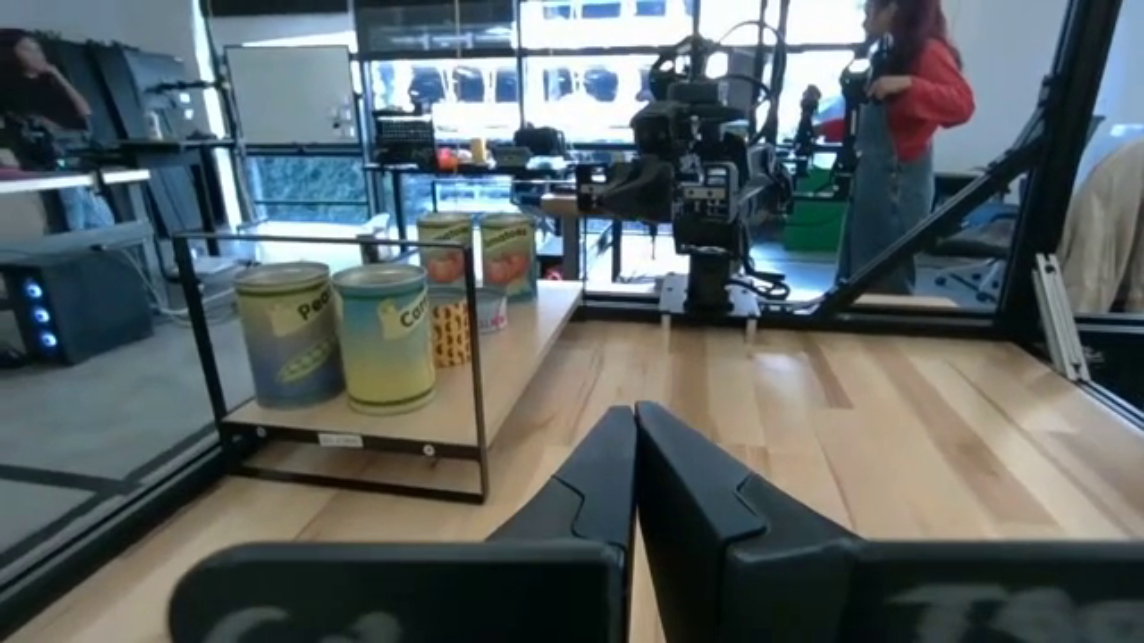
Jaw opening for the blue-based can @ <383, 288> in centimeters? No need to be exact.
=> 6 cm
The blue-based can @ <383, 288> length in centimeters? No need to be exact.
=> 11 cm
